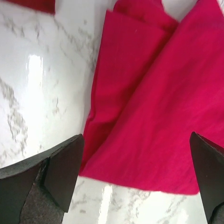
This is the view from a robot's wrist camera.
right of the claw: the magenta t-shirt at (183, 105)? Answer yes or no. yes
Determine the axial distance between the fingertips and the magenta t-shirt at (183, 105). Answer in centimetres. about 7.3 centimetres
